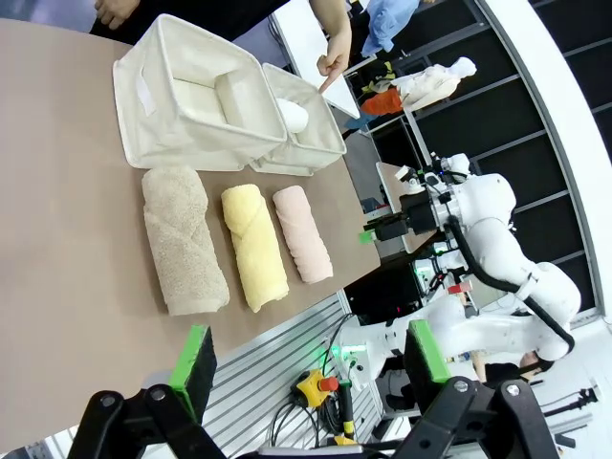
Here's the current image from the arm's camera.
the spot at (520, 68) vs the spot at (191, 236) nearer: the spot at (191, 236)
lens-to-spot at (424, 267) distance: 6.7ft
depth reading for the spot at (519, 75): 11.5ft
the spot at (593, 279) depth: 10.8ft
sensor-to-spot at (346, 270) distance: 3.2ft
direct distance the spot at (424, 267)–the spot at (520, 68): 11.1ft
the spot at (367, 340) depth value: 3.4ft
